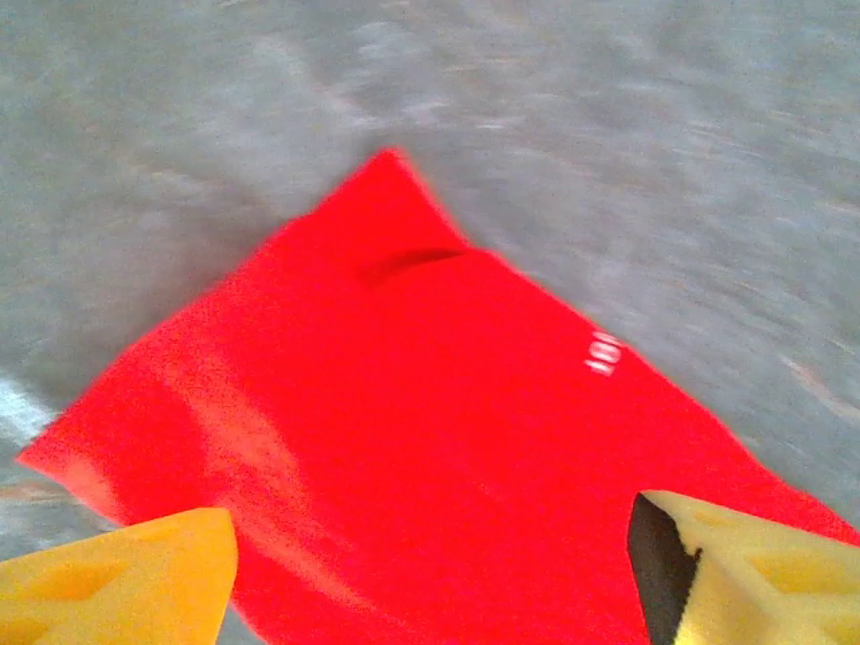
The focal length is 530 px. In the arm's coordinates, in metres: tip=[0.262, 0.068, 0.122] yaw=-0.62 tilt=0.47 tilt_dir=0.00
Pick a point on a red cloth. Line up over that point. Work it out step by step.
Red cloth: at (427, 446)
Spot straight below the gripper: (318, 370)
Gap right in the picture ≈ 0.042 m
Gap up in the picture ≈ -0.039 m
Picture right, in the arm's axes = (cos(yaw), sin(yaw)) = (cos(-0.62), sin(-0.62)) = (0.814, -0.581)
Picture up, in the arm's axes = (-sin(yaw), cos(yaw)) = (0.581, 0.814)
Move = gap right × picture right + gap up × picture up = 0.042 × (0.814, -0.581) + (-0.039) × (0.581, 0.814) = (0.012, -0.056) m
Goal = tip + move = (0.262, 0.068) + (0.012, -0.056) = (0.274, 0.012) m
Length of the move = √(0.012² + (-0.056)²) = 0.057 m
Lined up already (within 0.02 m)? 0.057 ≥ 0.02, so no
